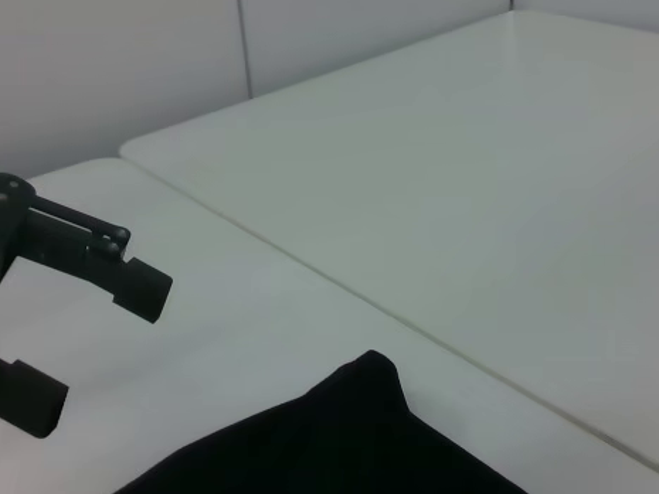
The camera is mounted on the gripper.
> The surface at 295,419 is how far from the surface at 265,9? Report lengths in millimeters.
583 mm
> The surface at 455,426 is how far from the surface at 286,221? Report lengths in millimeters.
267 mm
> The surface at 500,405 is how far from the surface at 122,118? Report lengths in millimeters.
558 mm
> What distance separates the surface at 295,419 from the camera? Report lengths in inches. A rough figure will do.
18 in
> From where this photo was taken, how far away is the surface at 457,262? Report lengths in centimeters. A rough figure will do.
59 cm
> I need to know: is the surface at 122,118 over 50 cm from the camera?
yes
